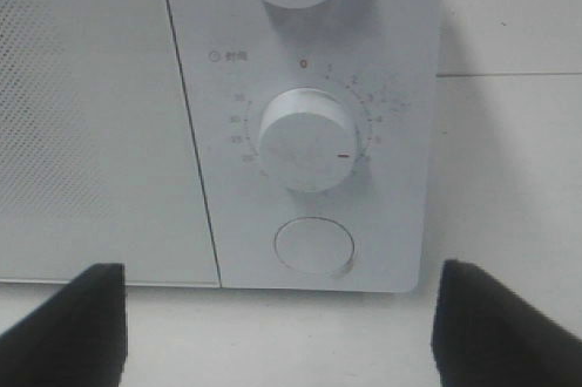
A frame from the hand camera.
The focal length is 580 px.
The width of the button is 3.6 centimeters.
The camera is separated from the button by 26.7 centimeters.
